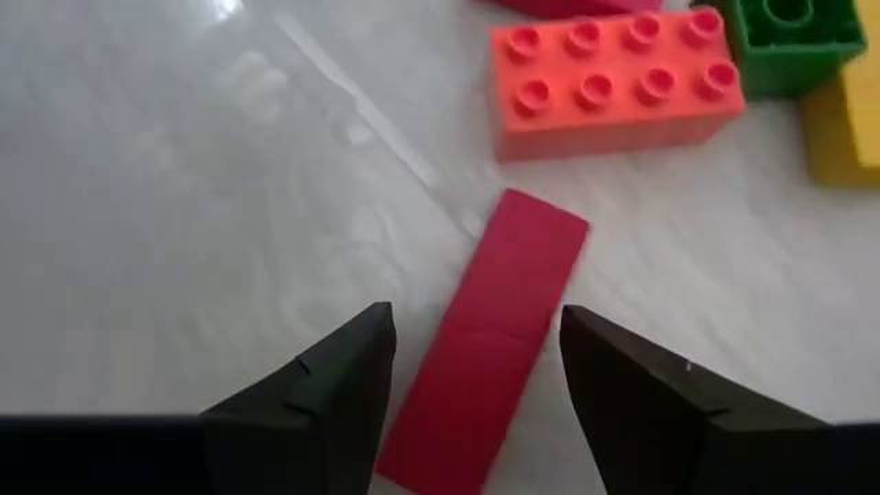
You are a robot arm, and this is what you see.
To avoid crossing, the arm entering from the image's left edge should take which object, the orange block at (618, 90) or the long red block at (484, 341)?
the long red block

Which has fewer pixel columns between it and the image's right edge: the orange block at (618, 90) or the long red block at (484, 341)?
the orange block

If the green block at (789, 39) gets towed away from the middle of the image, which side goes first, right or left?
right

Which of the image's two halves, right or left, should you print if you want the green block at (789, 39) in the print?
right

